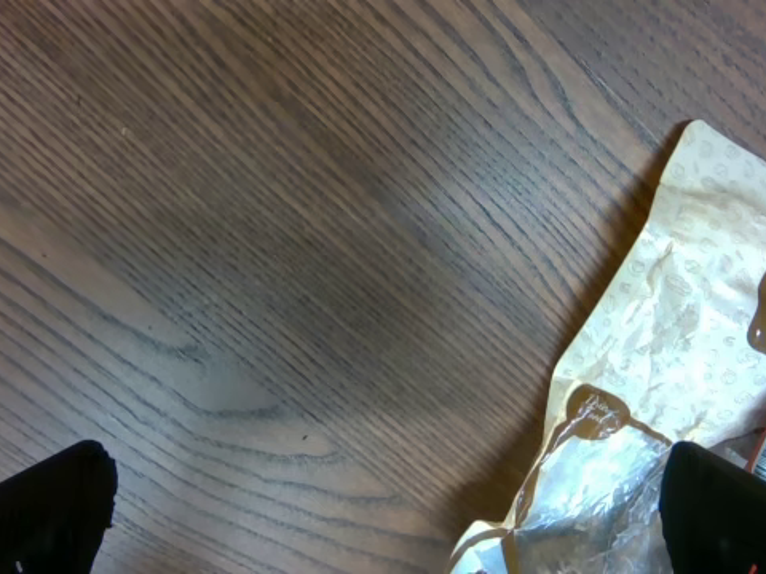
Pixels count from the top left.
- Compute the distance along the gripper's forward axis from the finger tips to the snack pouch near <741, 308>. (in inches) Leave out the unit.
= 3.1
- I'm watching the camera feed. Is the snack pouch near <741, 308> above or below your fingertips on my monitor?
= above
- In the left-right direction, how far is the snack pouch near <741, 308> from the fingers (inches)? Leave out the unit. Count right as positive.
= +4.7
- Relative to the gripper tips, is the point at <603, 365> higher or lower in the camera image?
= higher
